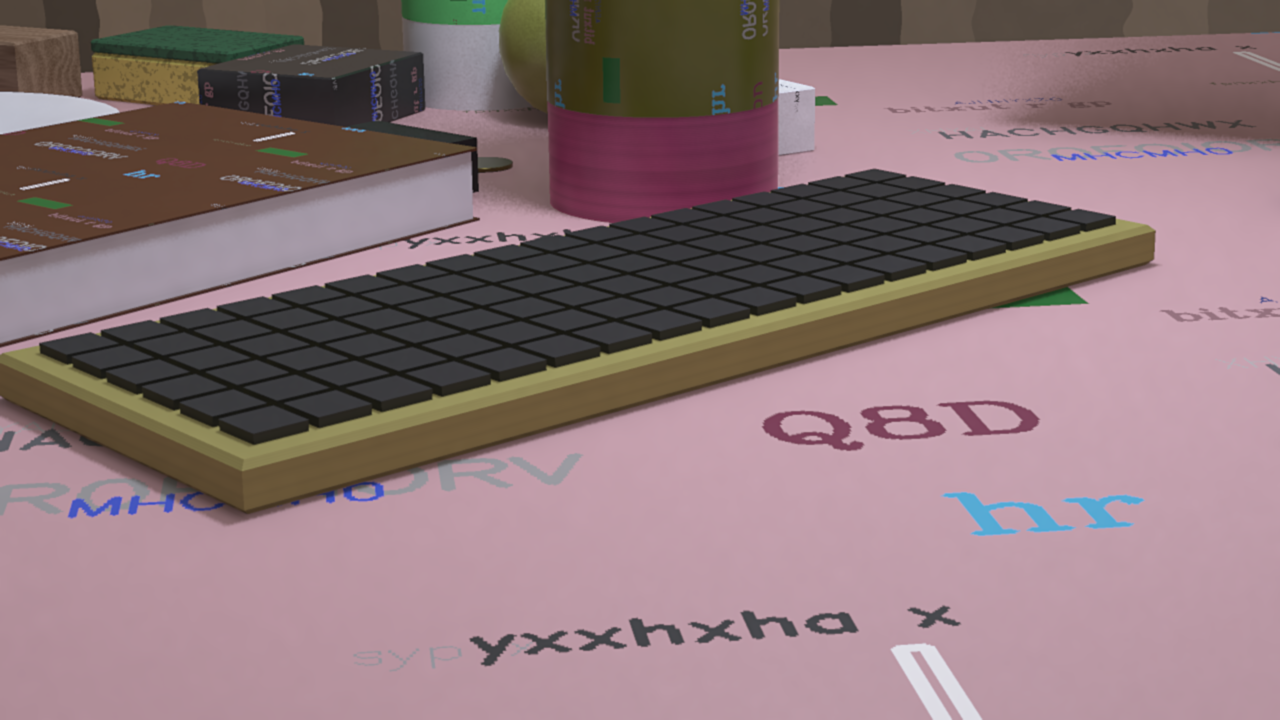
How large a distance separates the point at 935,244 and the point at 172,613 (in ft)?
1.068

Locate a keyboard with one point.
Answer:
(549, 330)

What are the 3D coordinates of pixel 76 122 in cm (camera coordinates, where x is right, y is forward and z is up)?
(-22.2, 90.6, 9.4)

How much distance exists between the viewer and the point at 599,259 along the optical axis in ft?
2.378

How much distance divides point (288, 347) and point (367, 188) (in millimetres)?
185

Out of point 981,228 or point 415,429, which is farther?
point 981,228

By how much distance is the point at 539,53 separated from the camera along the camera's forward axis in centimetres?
100.9

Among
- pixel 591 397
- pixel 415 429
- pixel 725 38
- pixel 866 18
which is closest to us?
pixel 415 429

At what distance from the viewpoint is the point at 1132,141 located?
984 millimetres

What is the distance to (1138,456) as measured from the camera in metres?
0.587

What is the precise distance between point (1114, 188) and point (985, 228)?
15.4 centimetres

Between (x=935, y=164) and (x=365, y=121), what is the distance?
0.853ft

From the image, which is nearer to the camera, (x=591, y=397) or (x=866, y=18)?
(x=591, y=397)

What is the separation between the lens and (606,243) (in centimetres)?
74.4

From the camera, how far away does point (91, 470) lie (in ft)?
1.925

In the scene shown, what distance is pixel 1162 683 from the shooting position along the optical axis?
0.455 m

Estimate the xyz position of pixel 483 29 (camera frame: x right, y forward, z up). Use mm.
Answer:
(-73, 1064, 153)

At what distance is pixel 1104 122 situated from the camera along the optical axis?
1026 mm
